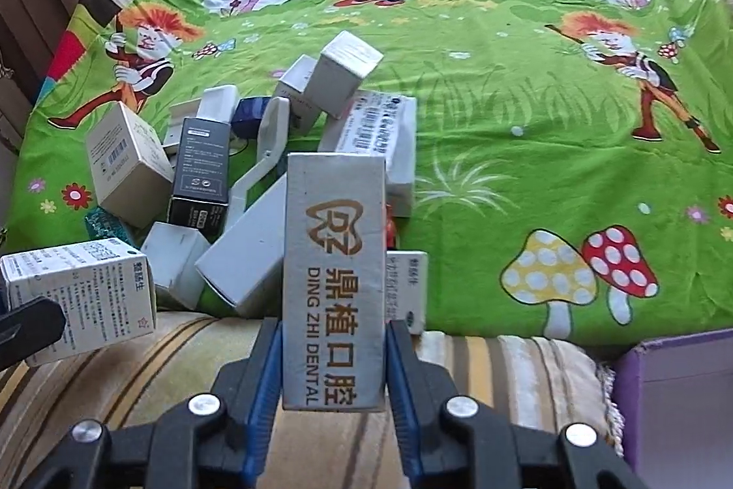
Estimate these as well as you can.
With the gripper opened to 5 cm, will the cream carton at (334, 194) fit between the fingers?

Yes

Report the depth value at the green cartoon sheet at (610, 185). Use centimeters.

24.9 cm

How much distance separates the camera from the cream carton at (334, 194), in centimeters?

11.9 cm

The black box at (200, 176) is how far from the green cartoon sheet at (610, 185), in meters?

0.297 m

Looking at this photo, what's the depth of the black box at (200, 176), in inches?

10.2 in

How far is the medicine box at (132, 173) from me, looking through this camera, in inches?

10.3 in

